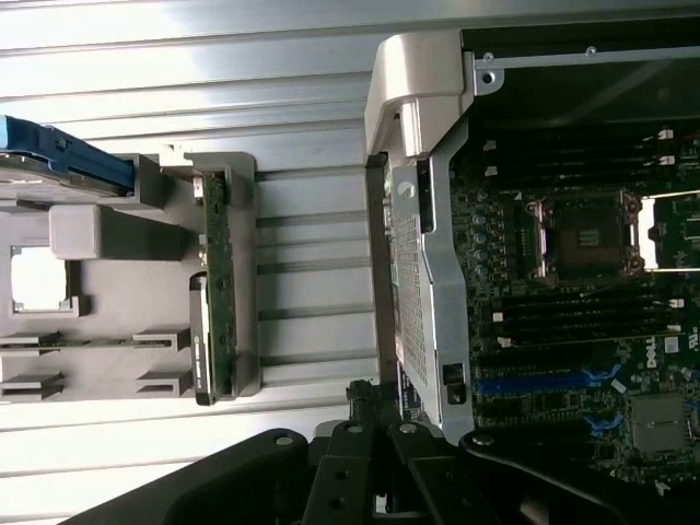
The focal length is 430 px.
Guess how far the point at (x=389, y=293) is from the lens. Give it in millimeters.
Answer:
It's about 355 millimeters away.
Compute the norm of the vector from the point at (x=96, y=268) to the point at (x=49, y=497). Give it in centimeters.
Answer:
Around 20.7 centimeters, point to point.
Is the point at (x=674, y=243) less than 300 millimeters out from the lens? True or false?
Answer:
false
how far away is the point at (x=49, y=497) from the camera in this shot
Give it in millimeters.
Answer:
375 millimeters or so.
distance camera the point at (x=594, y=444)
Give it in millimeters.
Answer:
358 millimeters from the camera.
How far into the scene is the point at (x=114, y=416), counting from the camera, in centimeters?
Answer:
Maybe 37.2 centimeters.
